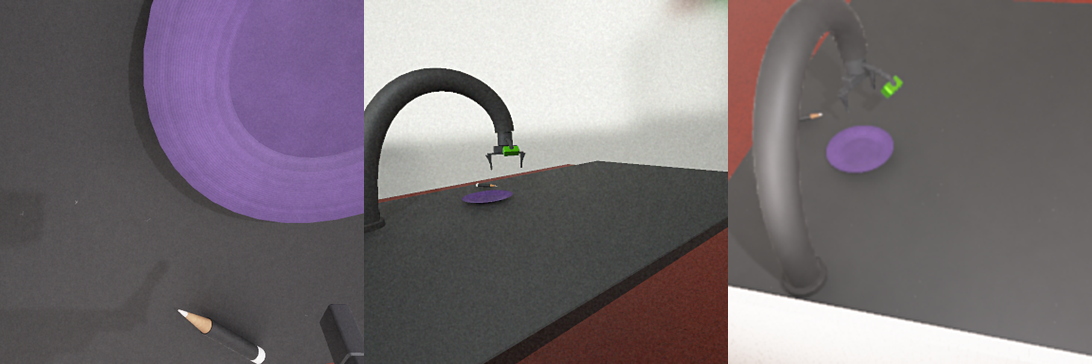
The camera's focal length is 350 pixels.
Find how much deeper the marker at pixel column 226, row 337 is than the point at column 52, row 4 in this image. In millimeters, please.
Estimated 145 mm.
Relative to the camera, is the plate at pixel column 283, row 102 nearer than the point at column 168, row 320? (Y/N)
Y
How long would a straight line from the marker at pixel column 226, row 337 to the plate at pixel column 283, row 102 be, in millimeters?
Roughly 200 mm in a straight line.
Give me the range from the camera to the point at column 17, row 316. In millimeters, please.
Estimated at 270 mm.
